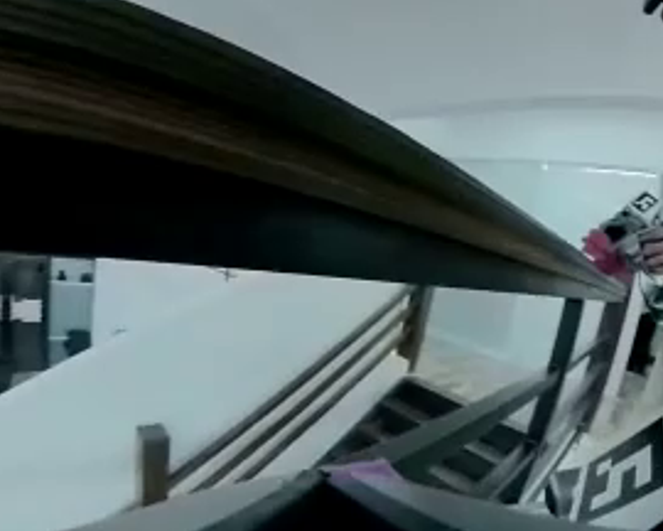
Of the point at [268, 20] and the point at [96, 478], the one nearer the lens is the point at [96, 478].
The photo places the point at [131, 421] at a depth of 1.54m.
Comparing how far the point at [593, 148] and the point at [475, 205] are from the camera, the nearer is the point at [475, 205].
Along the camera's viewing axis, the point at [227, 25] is 4.01m out.
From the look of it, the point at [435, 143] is 4.44m from the camera.
